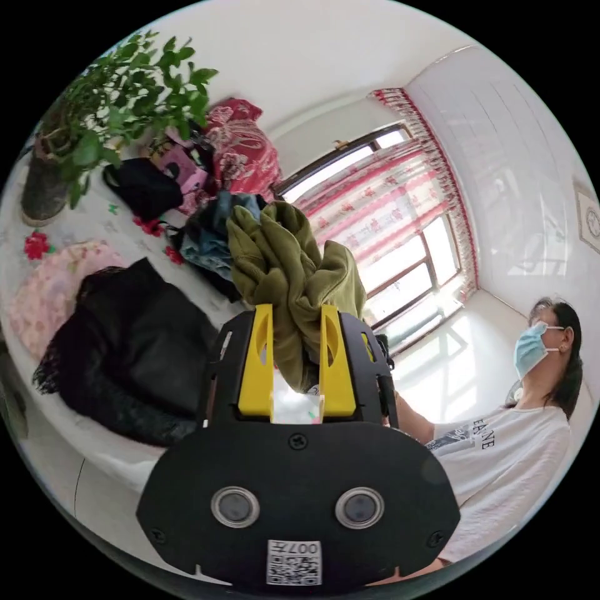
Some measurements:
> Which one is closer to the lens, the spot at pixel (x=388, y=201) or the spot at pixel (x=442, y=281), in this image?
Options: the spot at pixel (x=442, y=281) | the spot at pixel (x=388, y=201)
the spot at pixel (x=388, y=201)
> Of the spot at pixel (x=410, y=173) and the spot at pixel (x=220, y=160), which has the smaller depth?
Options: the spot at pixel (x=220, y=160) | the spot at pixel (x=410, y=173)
the spot at pixel (x=220, y=160)
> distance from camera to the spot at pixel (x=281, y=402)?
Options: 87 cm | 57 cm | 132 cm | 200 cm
57 cm
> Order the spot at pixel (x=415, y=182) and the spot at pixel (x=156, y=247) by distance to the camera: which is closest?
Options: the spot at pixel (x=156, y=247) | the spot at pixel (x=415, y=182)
the spot at pixel (x=156, y=247)
